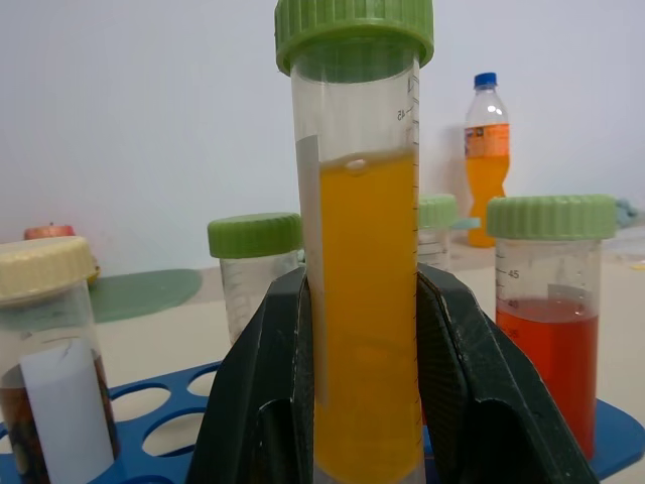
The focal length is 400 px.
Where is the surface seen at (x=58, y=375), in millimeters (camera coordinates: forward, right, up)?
(119, -79, -40)

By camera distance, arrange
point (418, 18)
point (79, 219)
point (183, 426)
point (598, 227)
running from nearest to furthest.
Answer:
1. point (418, 18)
2. point (598, 227)
3. point (183, 426)
4. point (79, 219)

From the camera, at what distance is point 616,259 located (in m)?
0.46

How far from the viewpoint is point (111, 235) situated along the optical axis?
1.905 ft

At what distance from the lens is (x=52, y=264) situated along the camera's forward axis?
11.5 centimetres

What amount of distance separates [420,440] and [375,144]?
0.227 feet

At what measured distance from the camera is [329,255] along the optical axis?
0.268 ft

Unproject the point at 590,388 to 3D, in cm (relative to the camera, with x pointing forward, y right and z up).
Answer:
(11.9, 8.1, -4.4)

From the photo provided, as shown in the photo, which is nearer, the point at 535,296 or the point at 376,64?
the point at 376,64

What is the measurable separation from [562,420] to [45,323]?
0.13m

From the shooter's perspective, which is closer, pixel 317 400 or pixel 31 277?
pixel 317 400

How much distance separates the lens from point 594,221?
0.358 feet

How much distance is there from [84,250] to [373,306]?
0.10 meters

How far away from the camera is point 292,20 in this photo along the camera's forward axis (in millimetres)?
73

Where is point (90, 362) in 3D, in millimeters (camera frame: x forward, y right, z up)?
(127, -74, -38)

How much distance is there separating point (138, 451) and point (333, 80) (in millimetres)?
136

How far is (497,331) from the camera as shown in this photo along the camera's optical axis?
0.07m

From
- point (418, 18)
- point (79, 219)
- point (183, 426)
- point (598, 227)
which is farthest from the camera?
point (79, 219)

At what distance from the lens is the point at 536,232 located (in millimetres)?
113

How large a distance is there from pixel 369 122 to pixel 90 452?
0.428 ft

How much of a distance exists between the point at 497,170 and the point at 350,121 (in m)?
0.55

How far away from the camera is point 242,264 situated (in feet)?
0.45

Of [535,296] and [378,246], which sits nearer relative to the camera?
[378,246]
